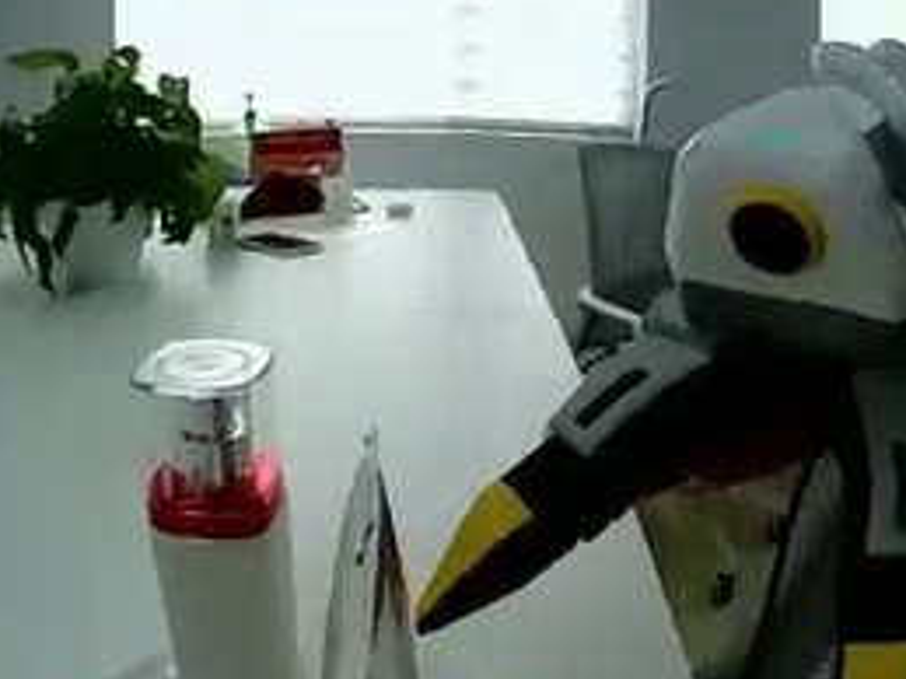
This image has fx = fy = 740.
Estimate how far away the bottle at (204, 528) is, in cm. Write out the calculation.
Actual span ≈ 4.1 cm
Opposite edges: (150, 534), (286, 520)
Span in the image = sqrt((286 - 150)^2 + (534 - 520)^2) = 137 px
Distance = focal length * actual span / span in the image = 740 * 4.1 / 137 = 22.1 cm
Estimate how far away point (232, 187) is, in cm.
124.7
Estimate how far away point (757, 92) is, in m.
2.148
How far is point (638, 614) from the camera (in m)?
0.345
